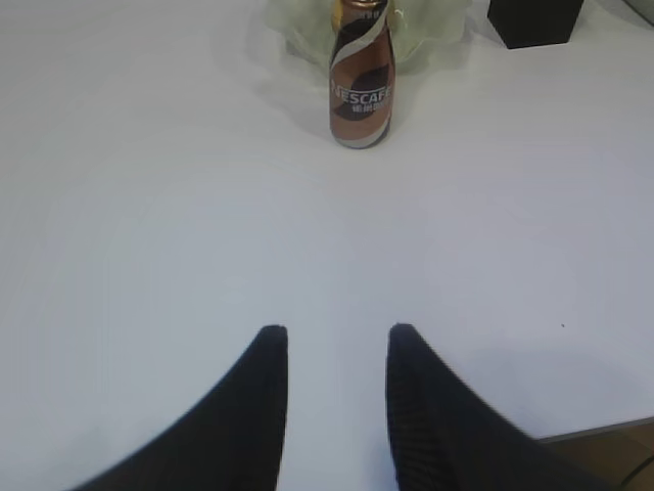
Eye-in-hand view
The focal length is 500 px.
How much further away from here is the brown plastic coffee bottle at 360,77 than the spot at 590,423?
A) 90 mm B) 179 mm
A)
Depth of the spot at 311,222 from the viewer?
A) 1047 mm B) 266 mm C) 663 mm D) 420 mm
D)
Estimate depth: the spot at 84,104.
A) 1312 mm B) 518 mm C) 824 mm D) 325 mm
B)
Quick one: depth of the spot at 477,101?
A) 781 mm B) 221 mm C) 337 mm D) 513 mm
D)
The spot at 335,129 and the spot at 493,18: which is further from the camera?
A) the spot at 335,129 B) the spot at 493,18
B)
does the camera sit more than 700 mm from the spot at 325,276
A) No B) Yes
A)
Using depth, how far is the spot at 84,104 from the spot at 325,276?
A) 158 mm B) 324 mm
B)
